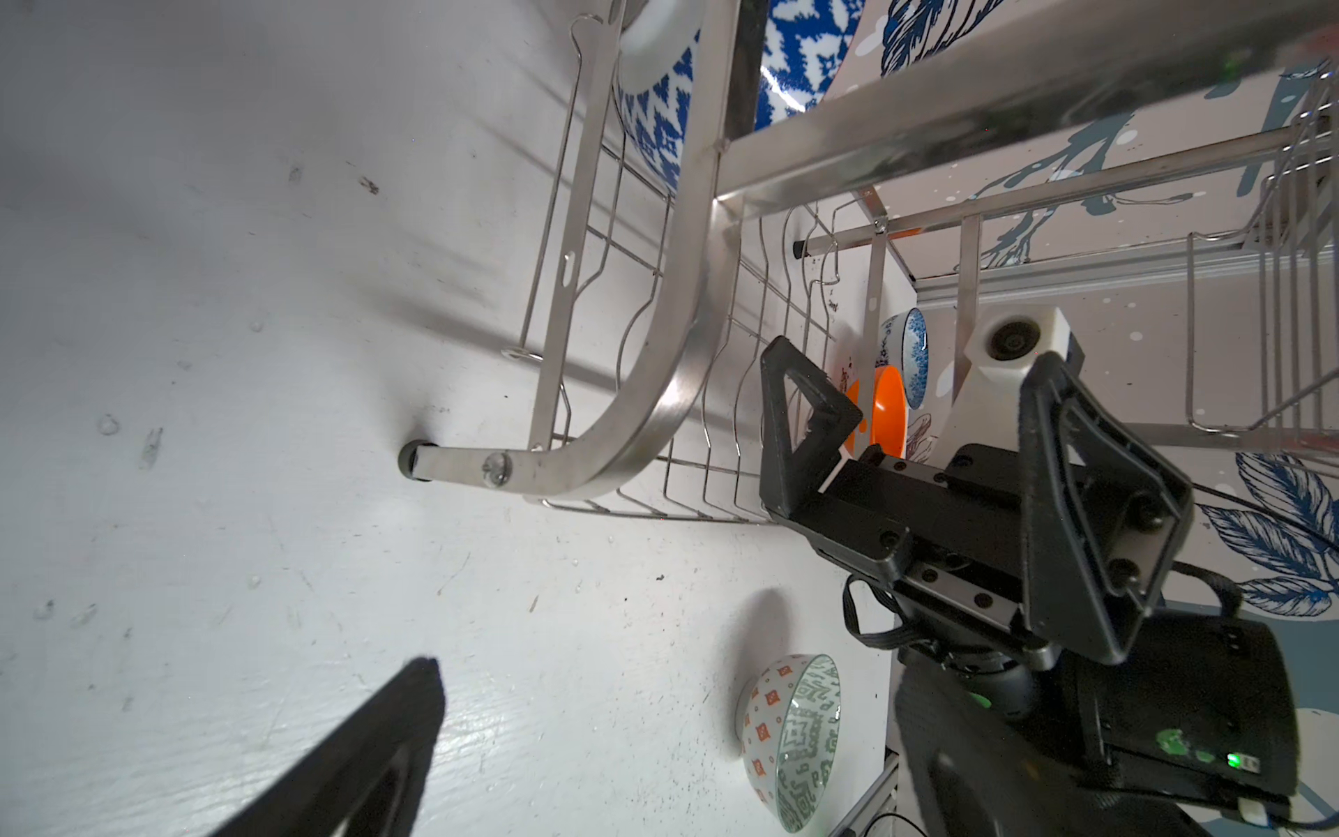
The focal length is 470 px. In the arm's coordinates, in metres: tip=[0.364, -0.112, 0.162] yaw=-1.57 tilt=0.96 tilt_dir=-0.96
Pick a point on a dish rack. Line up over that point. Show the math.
Dish rack: pixel (644, 443)
Spot straight below the gripper: (379, 549)
Offset right in the picture ≈ 0.006 m
Offset up in the picture ≈ 0.044 m
Picture right, in the arm's axes = (cos(yaw), sin(yaw)) = (cos(-1.57), sin(-1.57)) = (0.001, -1.000)
Picture up, in the arm's axes = (-sin(yaw), cos(yaw)) = (1.000, 0.001)
Move = offset right × picture right + offset up × picture up = 0.006 × (0.001, -1.000) + 0.044 × (1.000, 0.001) = (0.044, -0.006) m
Goal = tip + move = (0.364, -0.112) + (0.044, -0.006) = (0.408, -0.118) m
Distance to move = √(0.044² + (-0.006)²) = 0.044 m
Lined up already (within 0.02 m)? 0.044 ≥ 0.02, so no
